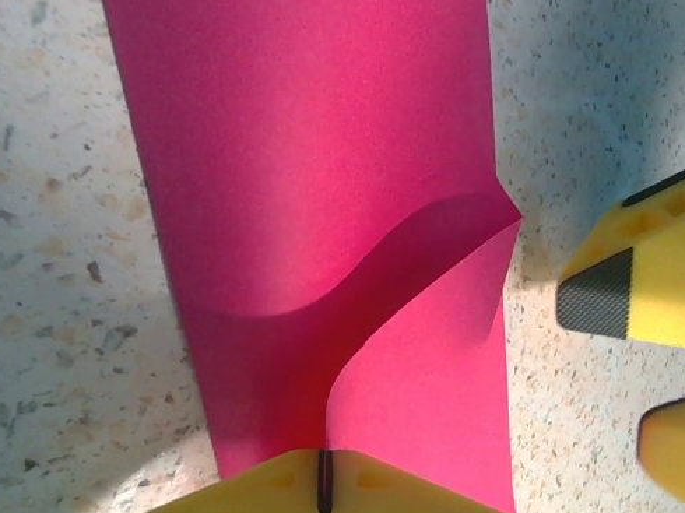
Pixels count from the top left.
(1) Where along the depth axis is the spot at pixel column 469, row 179, counting from the camera in cm?
Solution: It's 14.2 centimeters away.
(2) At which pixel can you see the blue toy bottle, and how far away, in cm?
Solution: The camera can't see the blue toy bottle from here.
(3) i need the depth for the pink paper seen at column 291, row 154
Use cm.
Solution: Looks like 10.8 centimeters.
(4) How far is the spot at pixel column 413, row 37 from me, looking through this camera in cm?
Solution: Estimated at 12.4 centimeters.
